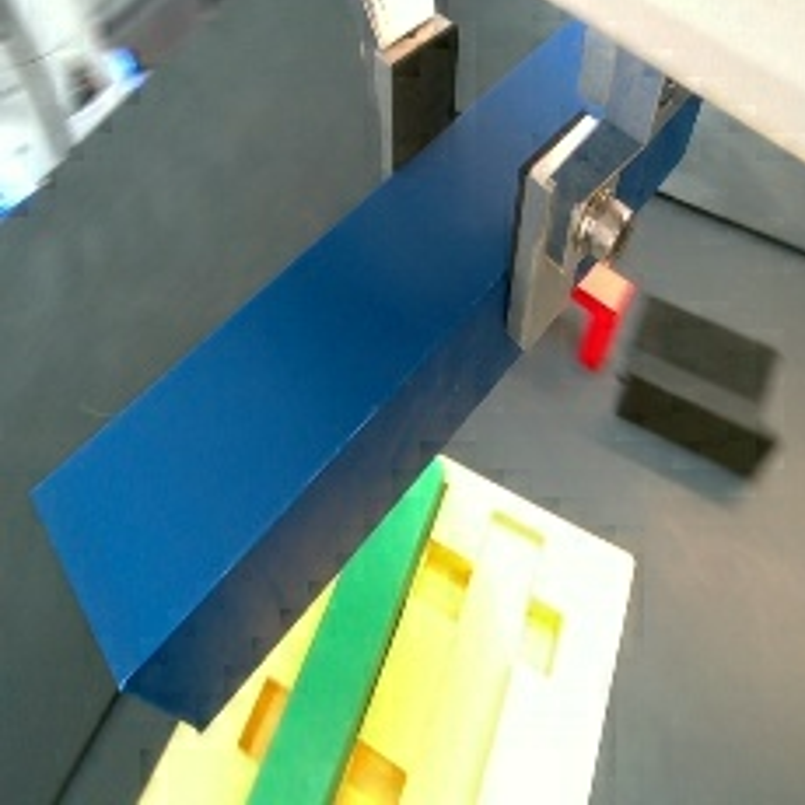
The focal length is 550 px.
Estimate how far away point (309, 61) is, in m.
0.53
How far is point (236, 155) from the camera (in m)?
0.47
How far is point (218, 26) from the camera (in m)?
0.46
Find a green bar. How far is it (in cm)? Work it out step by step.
Position in the image: (320, 729)
Edges: (324, 624), (385, 649)
Apparent size = √((385 - 324)² + (649 - 624)²) = 66 px
Actual size ≈ 3.8 cm
Depth = focal length · actual size / apparent size = 550 · 3.8 / 66 = 31.7 cm
